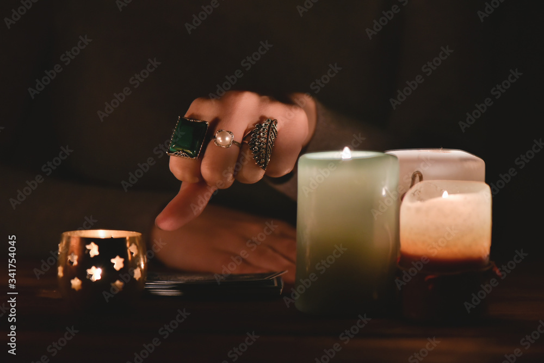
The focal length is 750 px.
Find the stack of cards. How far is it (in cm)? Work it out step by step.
Position in the image: (214, 284)
Edge pixels: (145, 284), (282, 285)
Size in the image = sqrt((282 - 145)**2 + (285 - 284)**2) = 137 px
True size ~ 7.7 cm
Distance from the camera = focal length * true size / size in the image = 750 * 7.7 / 137 = 42.2 cm
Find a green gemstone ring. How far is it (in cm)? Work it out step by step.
Position in the image: (188, 138)
Edge pixels: (177, 156), (199, 119)
Size in the image = sqrt((199 - 177)**2 + (156 - 119)**2) = 43 px
True size ~ 2.8 cm
Distance from the camera = focal length * true size / size in the image = 750 * 2.8 / 43 = 48.8 cm
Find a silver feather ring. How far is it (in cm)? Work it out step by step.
Position in the image: (263, 142)
Edge pixels: (259, 166), (267, 118)
Size in the image = sqrt((267 - 259)**2 + (166 - 118)**2) = 49 px
True size ~ 3.3 cm
Distance from the camera = focal length * true size / size in the image = 750 * 3.3 / 49 = 50.5 cm
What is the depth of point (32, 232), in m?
0.633
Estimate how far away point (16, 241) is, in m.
0.629
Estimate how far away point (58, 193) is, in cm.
64.4
